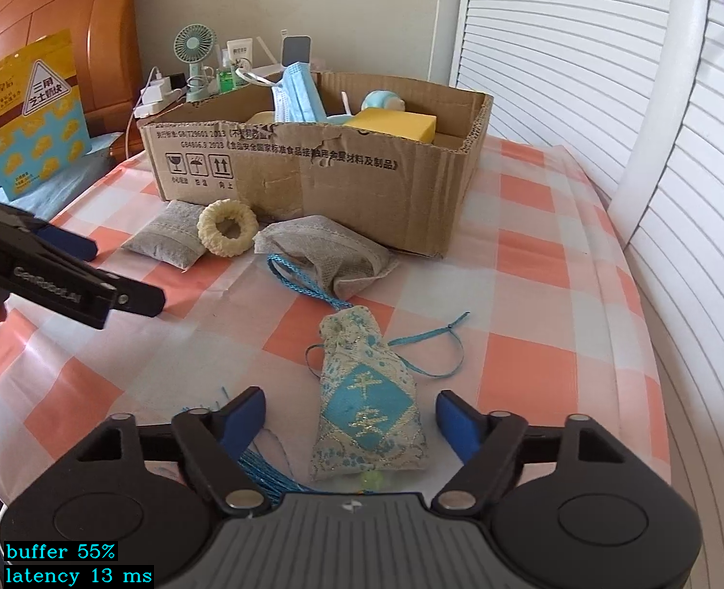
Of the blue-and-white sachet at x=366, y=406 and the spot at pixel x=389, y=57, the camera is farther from the spot at pixel x=389, y=57.
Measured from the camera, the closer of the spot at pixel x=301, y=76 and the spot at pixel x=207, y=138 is the spot at pixel x=207, y=138.
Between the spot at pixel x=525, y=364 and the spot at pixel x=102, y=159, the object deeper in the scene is the spot at pixel x=102, y=159.
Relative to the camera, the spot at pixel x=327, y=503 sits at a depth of 5.9 cm.
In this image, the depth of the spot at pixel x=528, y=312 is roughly 20.1 cm.
